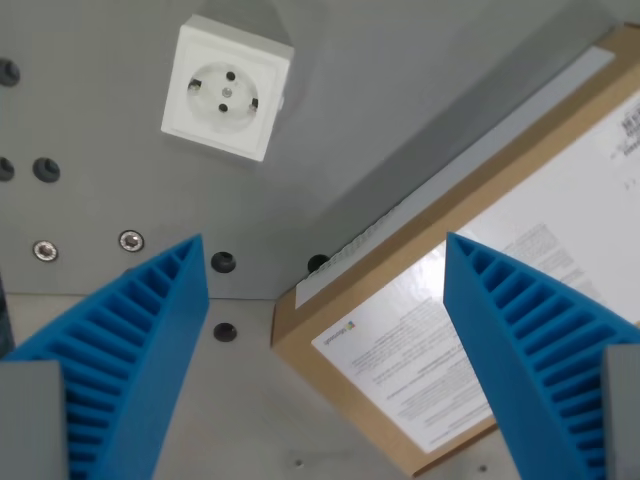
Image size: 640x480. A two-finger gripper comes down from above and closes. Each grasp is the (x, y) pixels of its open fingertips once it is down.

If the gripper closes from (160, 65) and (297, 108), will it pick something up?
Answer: Yes

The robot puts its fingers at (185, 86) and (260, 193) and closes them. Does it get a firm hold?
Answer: No

